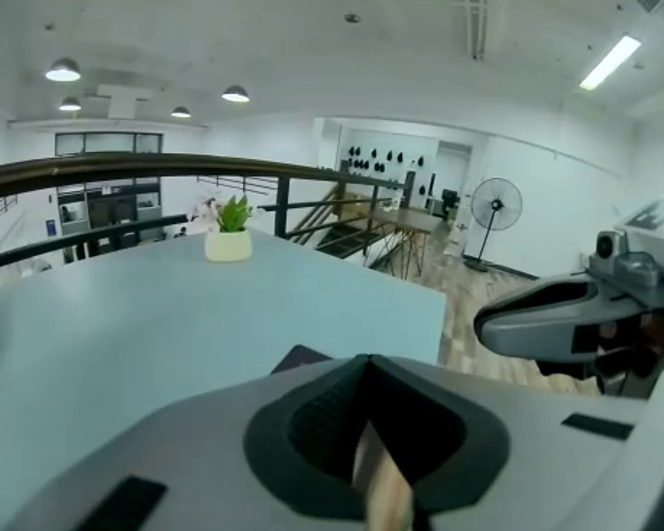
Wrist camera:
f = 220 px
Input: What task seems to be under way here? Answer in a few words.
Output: Handling something at a table with a gripper
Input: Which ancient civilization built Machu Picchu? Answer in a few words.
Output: The Inca
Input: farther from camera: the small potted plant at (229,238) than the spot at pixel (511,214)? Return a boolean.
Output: False
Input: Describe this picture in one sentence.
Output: A gripper is held over a pale table with a potted plant on it, in a bright white room with dark railings, hanging lamps and a standing fan in the background.
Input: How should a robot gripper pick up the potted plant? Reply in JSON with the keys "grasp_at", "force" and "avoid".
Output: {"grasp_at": "sides of the pot", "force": "gentle but firm", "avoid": "squeezing the leaves or tipping the pot"}
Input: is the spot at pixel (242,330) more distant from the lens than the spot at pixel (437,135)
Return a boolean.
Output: False
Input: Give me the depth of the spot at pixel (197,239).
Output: 0.66 m
